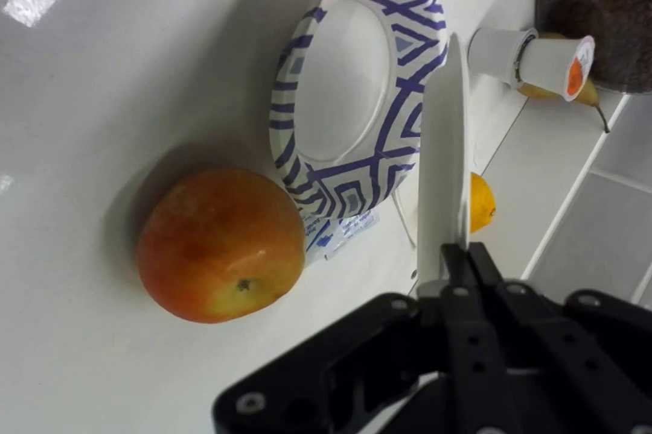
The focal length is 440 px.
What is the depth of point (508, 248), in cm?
50.0
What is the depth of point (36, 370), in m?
0.207
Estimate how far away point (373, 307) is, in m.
0.119
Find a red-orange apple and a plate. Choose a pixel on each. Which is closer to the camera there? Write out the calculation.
Red-orange apple: pixel (221, 247), depth: about 19.6 cm
Plate: pixel (405, 120), depth: about 34.0 cm
Depths: 19.6 < 34.0
Closer: red-orange apple
